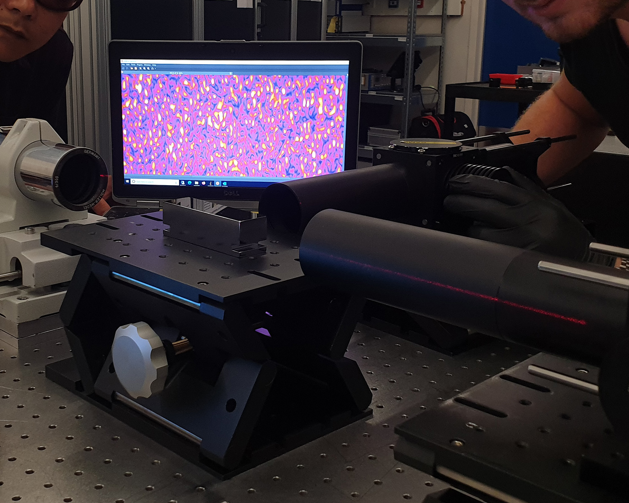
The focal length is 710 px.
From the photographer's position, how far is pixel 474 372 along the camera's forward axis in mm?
953

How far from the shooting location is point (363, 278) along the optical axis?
57cm

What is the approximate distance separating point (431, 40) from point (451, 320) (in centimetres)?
523

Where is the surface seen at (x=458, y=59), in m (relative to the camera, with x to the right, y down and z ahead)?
(1.13, -1.52, 5.71)

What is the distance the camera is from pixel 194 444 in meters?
0.72

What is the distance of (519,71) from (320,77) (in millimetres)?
3539

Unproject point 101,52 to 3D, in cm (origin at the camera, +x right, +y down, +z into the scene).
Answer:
(-64, -60, 206)

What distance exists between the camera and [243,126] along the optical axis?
1527 mm

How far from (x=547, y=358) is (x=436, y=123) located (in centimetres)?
174

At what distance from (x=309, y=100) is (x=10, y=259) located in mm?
758

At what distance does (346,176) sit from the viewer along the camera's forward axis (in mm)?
753

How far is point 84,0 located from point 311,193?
1.59 meters

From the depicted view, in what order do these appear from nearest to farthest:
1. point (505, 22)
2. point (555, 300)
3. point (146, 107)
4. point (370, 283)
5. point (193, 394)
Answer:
point (555, 300), point (370, 283), point (193, 394), point (146, 107), point (505, 22)

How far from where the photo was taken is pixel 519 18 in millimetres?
5352

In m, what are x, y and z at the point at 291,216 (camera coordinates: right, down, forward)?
(-0.02, -0.04, 0.73)

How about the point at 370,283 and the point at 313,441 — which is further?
the point at 313,441

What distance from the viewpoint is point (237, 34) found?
2861 mm

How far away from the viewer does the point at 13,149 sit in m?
1.02

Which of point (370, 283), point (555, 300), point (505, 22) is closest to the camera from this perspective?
point (555, 300)

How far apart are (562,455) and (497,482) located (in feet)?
0.17

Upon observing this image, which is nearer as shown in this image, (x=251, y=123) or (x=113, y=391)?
(x=113, y=391)

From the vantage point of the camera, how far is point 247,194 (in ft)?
5.13

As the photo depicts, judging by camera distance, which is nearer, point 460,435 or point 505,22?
point 460,435
